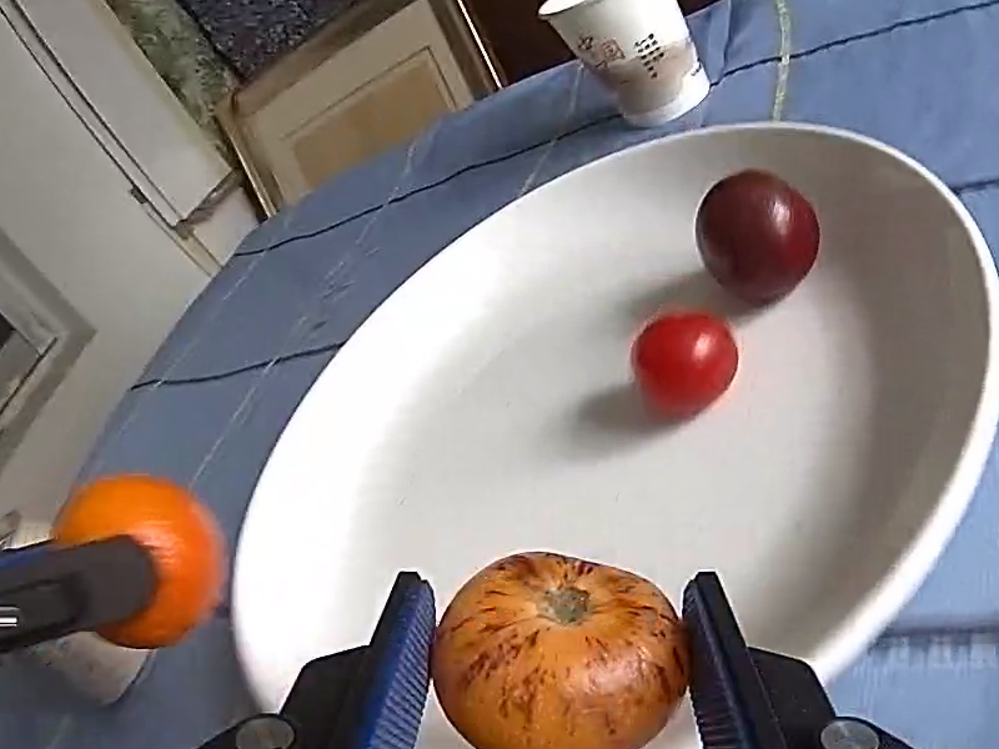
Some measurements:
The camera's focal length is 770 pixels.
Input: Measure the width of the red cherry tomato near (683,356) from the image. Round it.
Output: 0.03 meters
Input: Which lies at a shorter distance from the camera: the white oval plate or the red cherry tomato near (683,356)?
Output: the red cherry tomato
